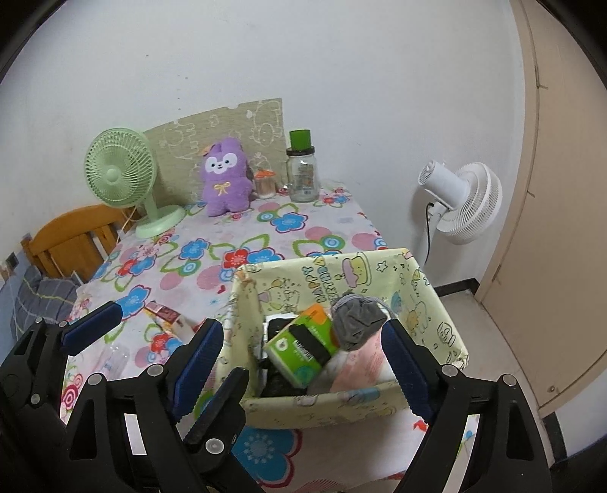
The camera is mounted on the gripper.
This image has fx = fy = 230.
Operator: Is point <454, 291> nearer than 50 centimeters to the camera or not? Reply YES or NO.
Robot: NO.
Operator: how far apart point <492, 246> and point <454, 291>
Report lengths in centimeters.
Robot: About 36.3 centimeters apart.
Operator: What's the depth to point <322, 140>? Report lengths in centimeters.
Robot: That's 63.1 centimeters.
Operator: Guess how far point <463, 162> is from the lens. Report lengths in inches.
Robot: 26.9 inches from the camera.
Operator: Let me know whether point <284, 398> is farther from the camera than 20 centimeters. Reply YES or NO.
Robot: NO.
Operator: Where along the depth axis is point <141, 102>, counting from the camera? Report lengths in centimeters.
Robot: About 46.0 centimeters from the camera.
